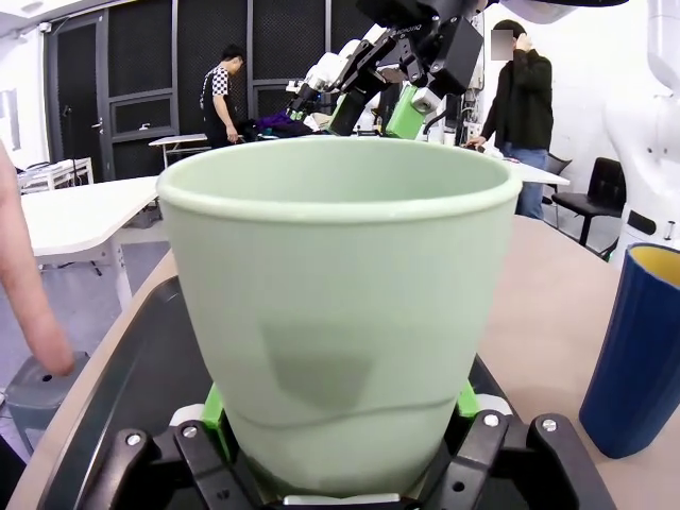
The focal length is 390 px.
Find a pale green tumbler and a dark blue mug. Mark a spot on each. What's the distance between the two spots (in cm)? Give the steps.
Pale green tumbler: at (341, 259), depth ~ 5.7 cm
Dark blue mug: at (631, 398), depth ~ 15.7 cm
Gap in the image plane ~ 17.7 cm
Depth gap = 15.7 - 5.7 = 10.0 cm
Total distance = sqrt(gap in the image plane**2 + depth gap**2) = sqrt(17.7**2 + 10.0**2) = 20.3 cm
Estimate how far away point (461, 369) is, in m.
0.083
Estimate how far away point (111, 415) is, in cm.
20.9
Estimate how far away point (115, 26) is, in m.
3.339
